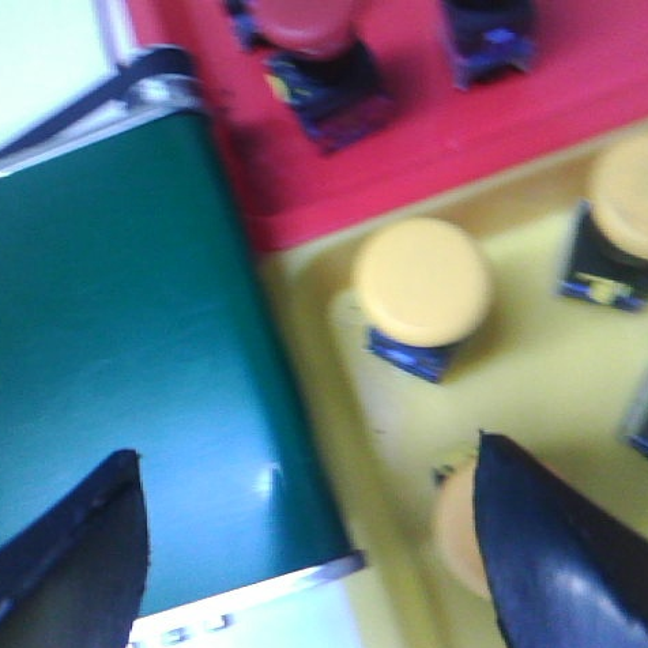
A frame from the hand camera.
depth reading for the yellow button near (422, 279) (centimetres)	19
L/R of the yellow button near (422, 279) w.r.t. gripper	right
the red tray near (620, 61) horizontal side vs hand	right
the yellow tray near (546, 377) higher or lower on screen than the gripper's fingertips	higher
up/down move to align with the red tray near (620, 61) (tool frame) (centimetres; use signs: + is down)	-7
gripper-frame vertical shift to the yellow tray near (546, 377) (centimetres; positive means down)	4
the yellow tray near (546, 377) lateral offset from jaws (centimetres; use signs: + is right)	9
